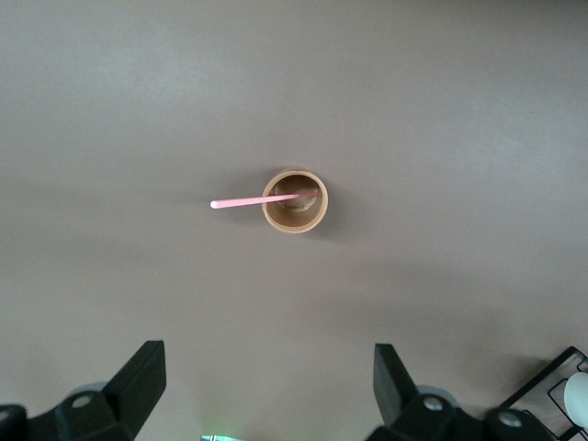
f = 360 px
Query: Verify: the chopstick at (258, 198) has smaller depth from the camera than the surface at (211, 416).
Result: Yes.
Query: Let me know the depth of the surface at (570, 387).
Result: Approx. 58.2 cm.
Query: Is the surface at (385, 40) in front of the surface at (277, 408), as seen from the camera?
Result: Yes.
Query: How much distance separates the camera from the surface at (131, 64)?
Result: Approx. 53.4 cm.
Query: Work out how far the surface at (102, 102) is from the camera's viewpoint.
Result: Approx. 54.5 cm.
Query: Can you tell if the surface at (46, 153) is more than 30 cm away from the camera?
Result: Yes.
